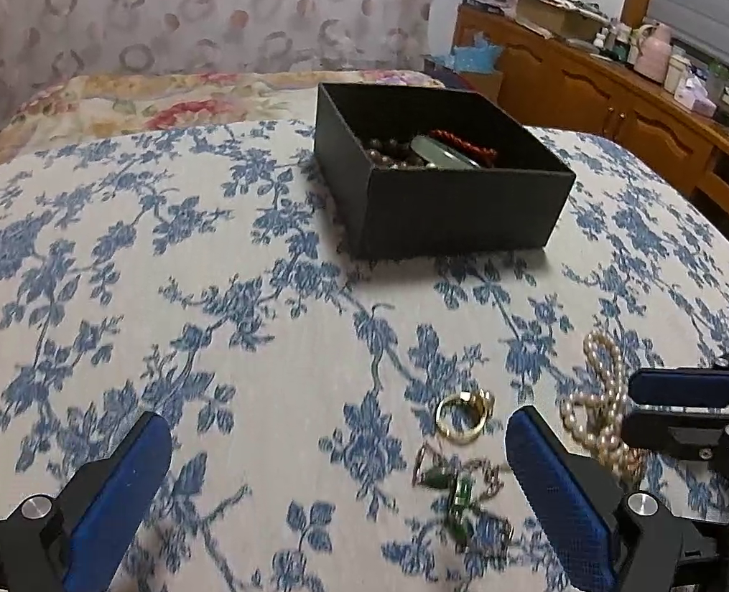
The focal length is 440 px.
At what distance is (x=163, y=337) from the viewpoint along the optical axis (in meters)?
0.181

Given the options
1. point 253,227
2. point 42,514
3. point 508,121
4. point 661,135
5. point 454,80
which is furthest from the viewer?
point 454,80

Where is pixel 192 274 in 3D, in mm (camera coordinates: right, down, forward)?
(-87, -11, 212)

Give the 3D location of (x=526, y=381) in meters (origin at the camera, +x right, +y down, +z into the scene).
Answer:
(0.075, 0.039, 0.193)

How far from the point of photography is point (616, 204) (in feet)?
1.123

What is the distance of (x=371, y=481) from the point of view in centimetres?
15.0

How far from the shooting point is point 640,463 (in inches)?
6.44

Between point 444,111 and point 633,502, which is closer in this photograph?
point 633,502

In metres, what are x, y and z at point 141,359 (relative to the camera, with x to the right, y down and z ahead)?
(-0.095, 0.028, 0.171)

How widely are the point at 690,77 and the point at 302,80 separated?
53.49 inches

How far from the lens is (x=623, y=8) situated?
1.439 metres

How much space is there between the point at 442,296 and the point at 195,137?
23.3 cm

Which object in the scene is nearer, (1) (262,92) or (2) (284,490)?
(2) (284,490)

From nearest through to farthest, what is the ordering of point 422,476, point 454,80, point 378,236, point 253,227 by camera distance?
point 422,476, point 378,236, point 253,227, point 454,80

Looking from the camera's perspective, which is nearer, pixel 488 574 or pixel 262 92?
pixel 488 574

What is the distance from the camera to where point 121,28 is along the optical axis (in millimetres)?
1464

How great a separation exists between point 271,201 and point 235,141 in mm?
93

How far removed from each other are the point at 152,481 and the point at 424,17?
7.658ft

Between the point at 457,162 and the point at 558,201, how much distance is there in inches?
2.59

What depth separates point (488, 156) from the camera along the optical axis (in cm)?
30.2

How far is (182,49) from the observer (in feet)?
5.424

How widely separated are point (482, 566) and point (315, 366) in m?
0.105

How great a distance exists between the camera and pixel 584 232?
296 millimetres
